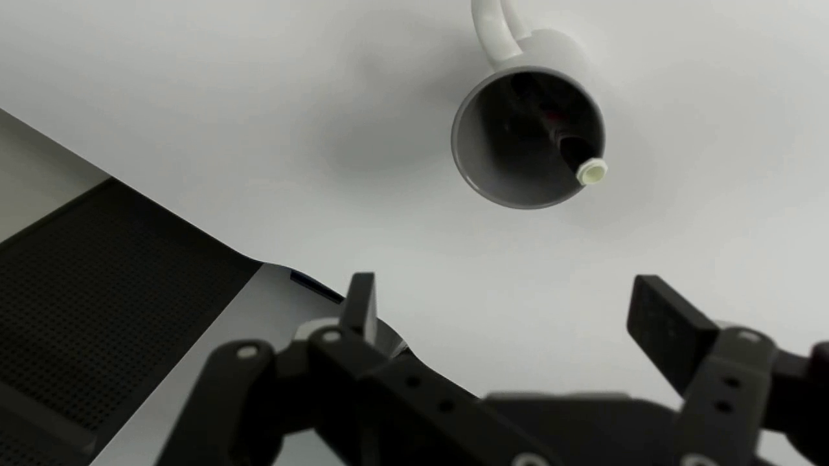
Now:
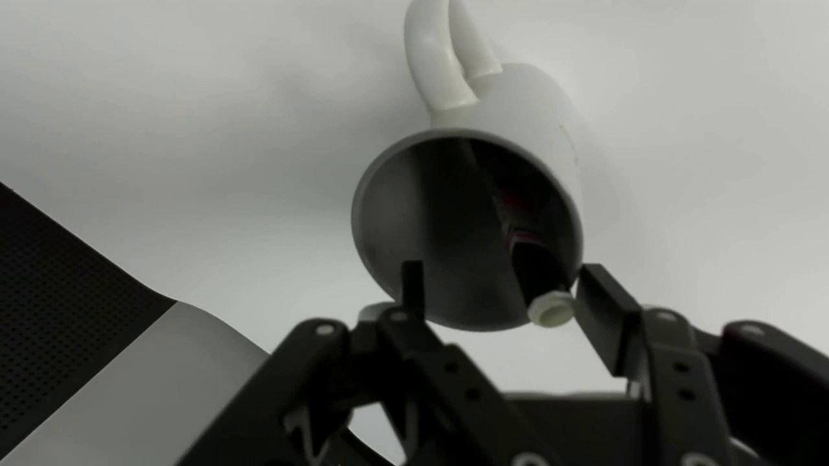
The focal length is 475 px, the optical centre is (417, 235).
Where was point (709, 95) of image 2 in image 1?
[682, 35]
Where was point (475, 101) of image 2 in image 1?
[522, 53]
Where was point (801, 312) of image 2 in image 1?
[774, 195]
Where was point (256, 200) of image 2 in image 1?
[340, 164]
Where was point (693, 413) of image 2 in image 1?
on the gripper
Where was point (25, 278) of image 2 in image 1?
[128, 269]
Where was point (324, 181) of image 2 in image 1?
[395, 141]
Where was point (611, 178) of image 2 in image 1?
[618, 108]
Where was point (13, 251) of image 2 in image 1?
[114, 247]
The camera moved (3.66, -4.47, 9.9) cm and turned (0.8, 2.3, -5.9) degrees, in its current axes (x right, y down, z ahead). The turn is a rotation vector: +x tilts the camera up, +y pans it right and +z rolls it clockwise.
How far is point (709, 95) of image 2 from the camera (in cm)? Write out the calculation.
Match in image 1: (682, 35)
Lens distortion: small
With the camera's turn undone = (682, 35) rotated by (-0.8, -2.3, 5.9) degrees = (674, 74)
Shift in x = 674 - 709 = -35 px
Pixels from centre = 674 - 417 = 257 px
Depth = (focal length · move right - pixels from centre · move ahead) / shift = (475 · 3.66 - 257 · 9.9) / (-35) = (1738.5 - 2544.3) / (-35) = -805.8 / (-35) = 23.0 cm
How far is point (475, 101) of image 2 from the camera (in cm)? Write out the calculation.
Match in image 1: (522, 53)
Lens distortion: small
With the camera's turn undone = (522, 53) rotated by (-0.8, -2.3, 5.9) degrees = (519, 73)
Shift in x = 519 - 475 = 44 px
Pixels from centre = 519 - 417 = 102 px
Depth = (focal length · move right - pixels from centre · move ahead) / shift = (475 · 3.66 - 102 · 9.9) / 44 = (1738.5 - 1009.8) / 44 = 728.7 / 44 = 16.6 cm
